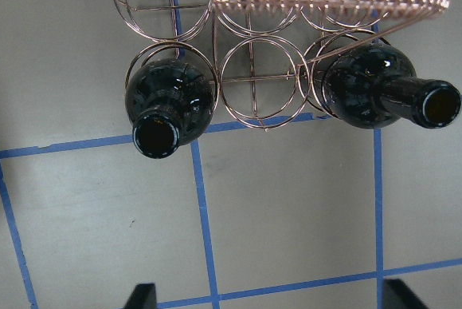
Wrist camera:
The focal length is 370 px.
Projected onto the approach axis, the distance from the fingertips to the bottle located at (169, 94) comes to 10.4 centimeters.
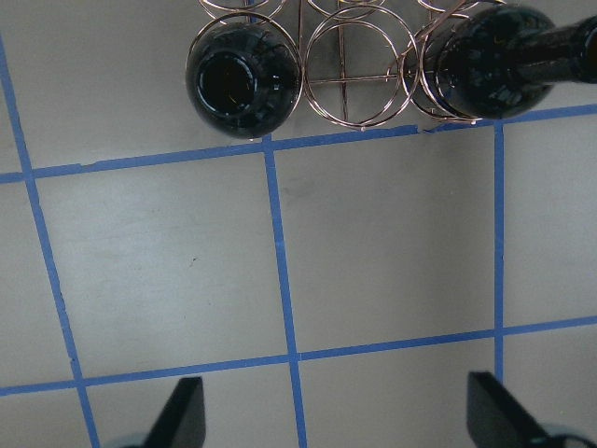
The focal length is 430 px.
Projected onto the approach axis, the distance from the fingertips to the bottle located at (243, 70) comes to 3.1 centimeters.
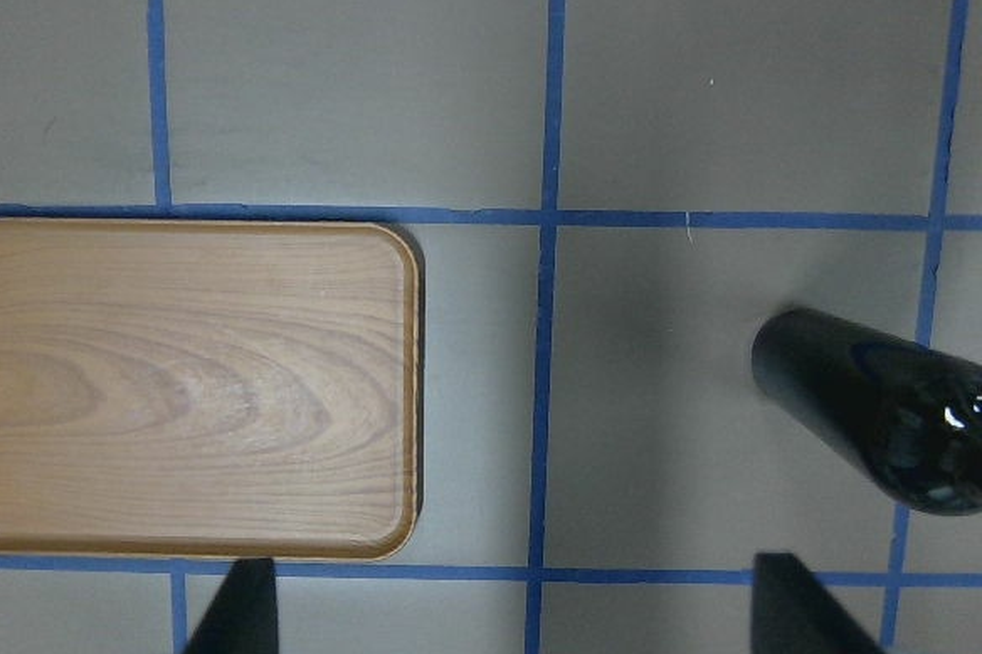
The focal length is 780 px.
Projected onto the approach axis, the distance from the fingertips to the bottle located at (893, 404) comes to 19.0 centimeters.
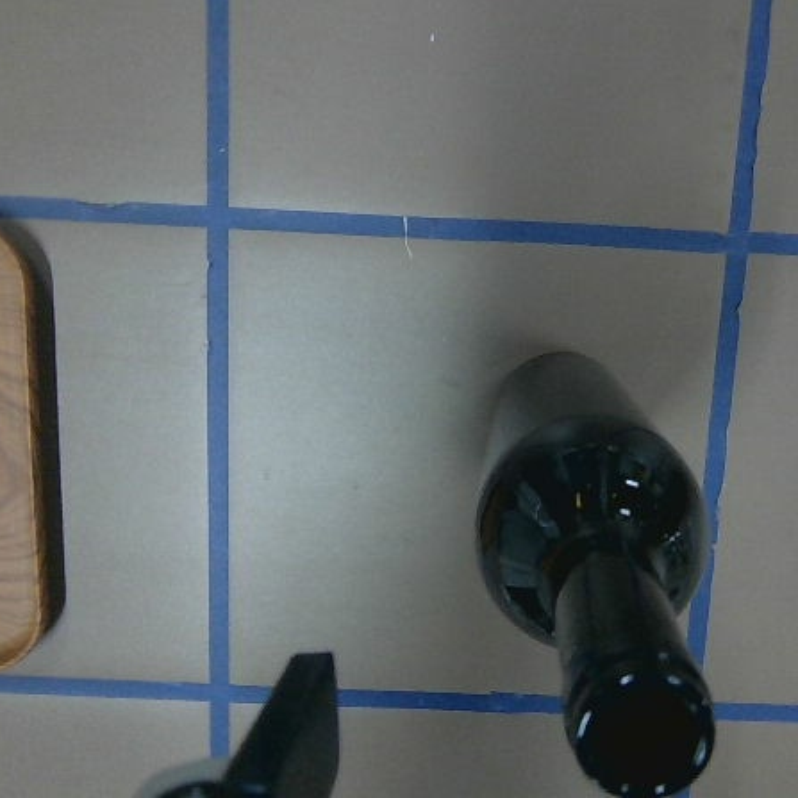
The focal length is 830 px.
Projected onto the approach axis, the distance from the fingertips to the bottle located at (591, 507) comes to 7.0 centimeters.
